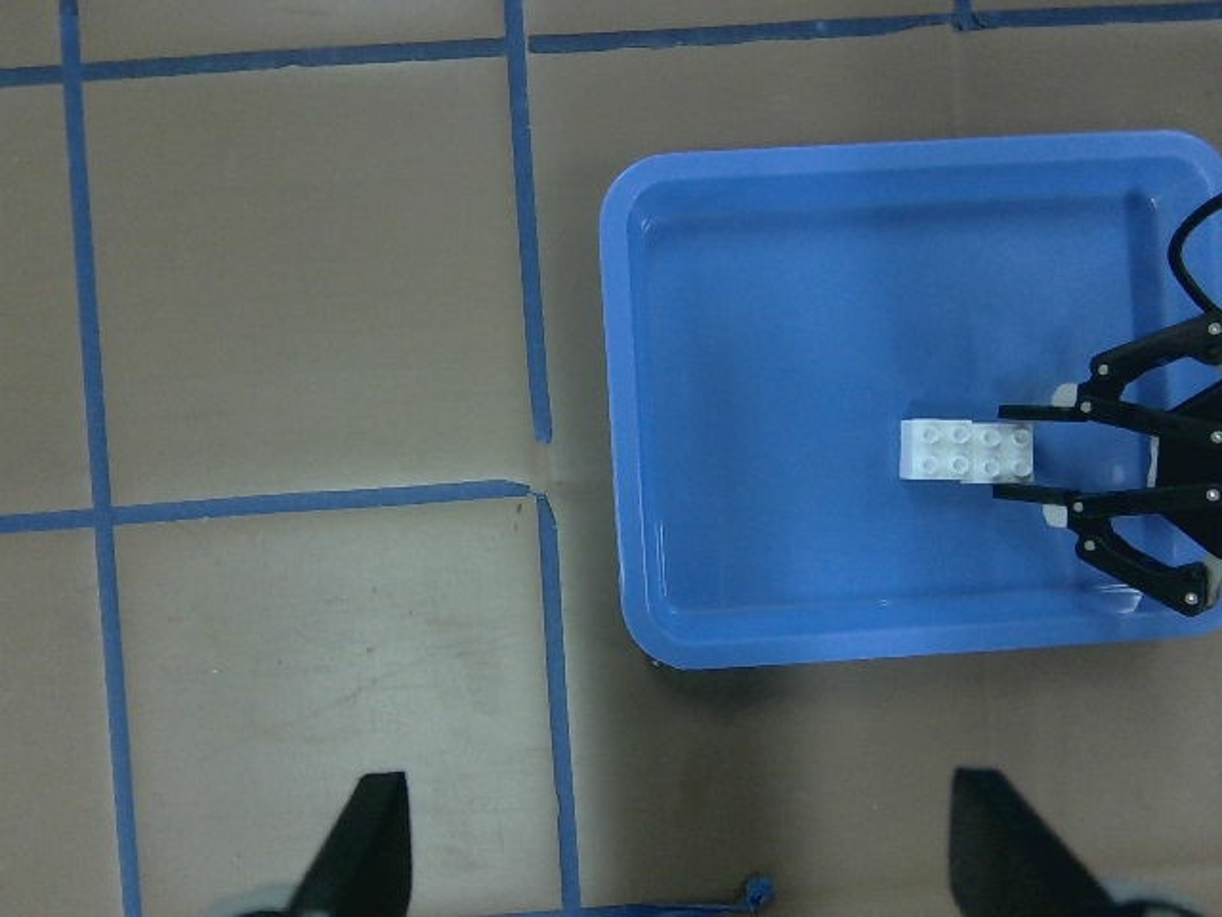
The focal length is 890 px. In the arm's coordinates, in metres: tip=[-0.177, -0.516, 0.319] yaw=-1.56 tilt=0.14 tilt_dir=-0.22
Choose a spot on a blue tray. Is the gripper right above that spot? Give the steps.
Blue tray: at (808, 297)
Where the gripper would land: (627, 588)
Error right in the image ≈ 0.104 m
Error up in the image ≈ 0.156 m
Image right, in the arm's axes = (cos(yaw), sin(yaw)) = (cos(-1.56), sin(-1.56)) = (0.011, -1.000)
Image up, in the arm's axes = (-sin(yaw), cos(yaw)) = (1.000, 0.011)
Move = error right × image right + error up × image up = 0.104 × (0.011, -1.000) + 0.156 × (1.000, 0.011) = (0.157, -0.102) m
Target = tip + move = (-0.177, -0.516) + (0.157, -0.102) = (-0.020, -0.618) m
Distance to move = √(0.157² + (-0.102)²) = 0.187 m
Lined up (within 0.02 m)? 0.187 ≥ 0.02, so no
